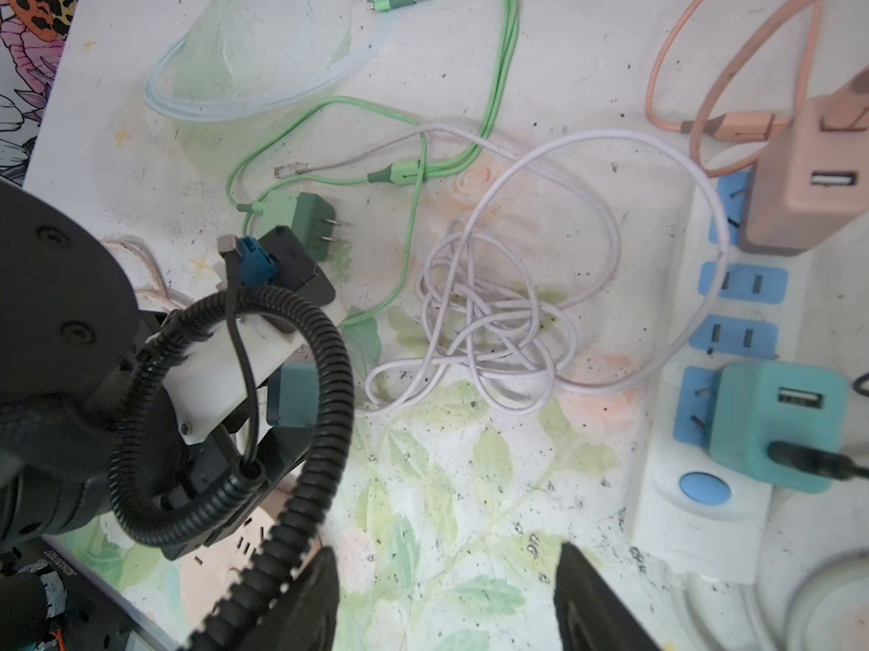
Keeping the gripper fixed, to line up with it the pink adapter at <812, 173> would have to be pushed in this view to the left.
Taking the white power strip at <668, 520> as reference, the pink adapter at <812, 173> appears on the right side in the photo.
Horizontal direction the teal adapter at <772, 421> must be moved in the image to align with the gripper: left.
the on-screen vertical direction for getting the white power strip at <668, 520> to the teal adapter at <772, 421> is up
